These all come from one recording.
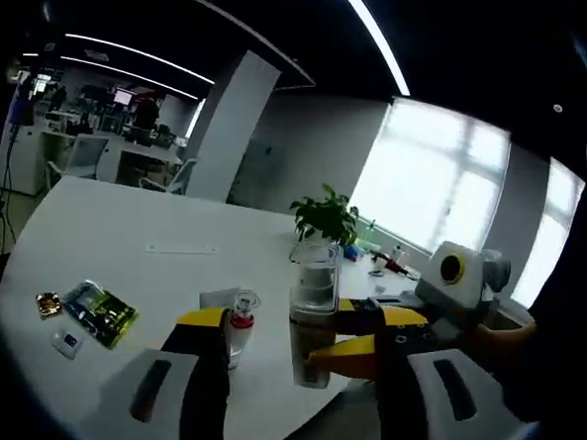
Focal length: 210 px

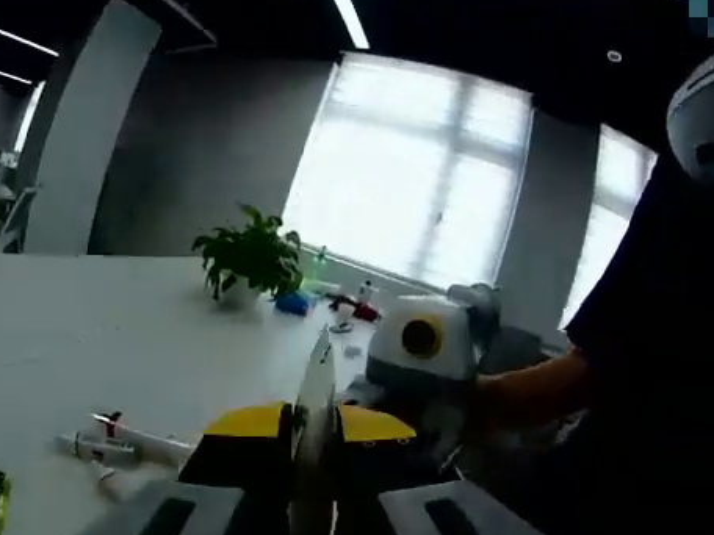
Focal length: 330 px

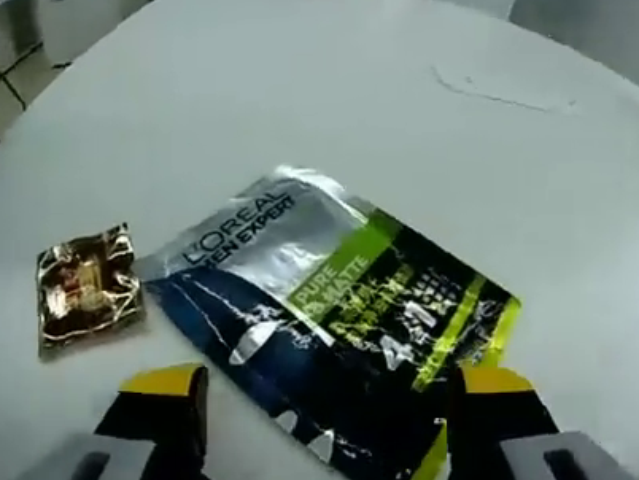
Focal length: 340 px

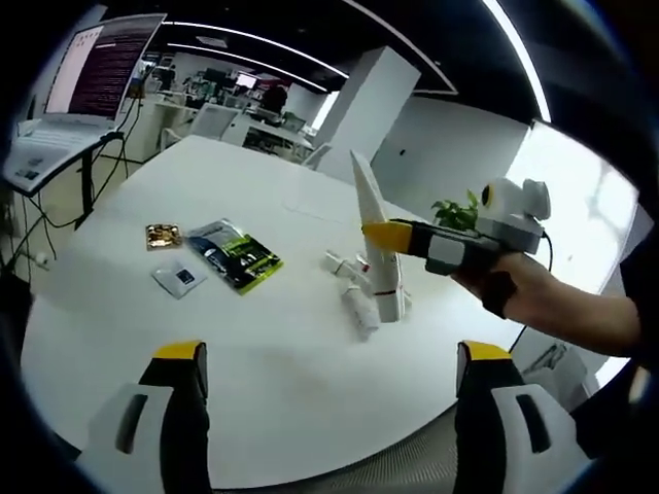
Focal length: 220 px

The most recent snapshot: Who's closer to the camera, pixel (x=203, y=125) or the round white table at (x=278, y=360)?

the round white table at (x=278, y=360)

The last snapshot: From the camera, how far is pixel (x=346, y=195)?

about 104 centimeters

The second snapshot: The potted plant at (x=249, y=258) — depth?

about 104 centimeters

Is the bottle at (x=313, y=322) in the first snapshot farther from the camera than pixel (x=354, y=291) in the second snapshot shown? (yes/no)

no

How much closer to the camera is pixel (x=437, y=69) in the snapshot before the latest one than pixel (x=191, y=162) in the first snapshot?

145 centimeters

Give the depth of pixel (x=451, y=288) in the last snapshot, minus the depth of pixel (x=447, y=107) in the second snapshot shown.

-173 centimeters

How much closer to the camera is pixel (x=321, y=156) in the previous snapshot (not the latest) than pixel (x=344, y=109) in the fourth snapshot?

238 centimeters

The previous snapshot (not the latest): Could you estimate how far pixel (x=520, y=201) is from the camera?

about 21 centimeters

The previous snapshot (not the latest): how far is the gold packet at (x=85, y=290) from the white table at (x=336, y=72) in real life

about 29 centimeters

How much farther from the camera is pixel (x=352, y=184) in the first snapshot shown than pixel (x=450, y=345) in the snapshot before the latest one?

255 centimeters

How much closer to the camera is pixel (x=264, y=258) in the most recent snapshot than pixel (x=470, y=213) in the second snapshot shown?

207 centimeters

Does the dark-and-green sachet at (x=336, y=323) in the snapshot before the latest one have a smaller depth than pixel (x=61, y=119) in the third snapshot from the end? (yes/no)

yes

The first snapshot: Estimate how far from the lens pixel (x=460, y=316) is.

about 12 centimeters

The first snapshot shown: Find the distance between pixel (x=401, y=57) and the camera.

about 168 centimeters

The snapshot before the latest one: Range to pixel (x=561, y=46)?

about 69 centimeters

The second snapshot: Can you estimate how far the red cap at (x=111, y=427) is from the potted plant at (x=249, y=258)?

about 77 centimeters

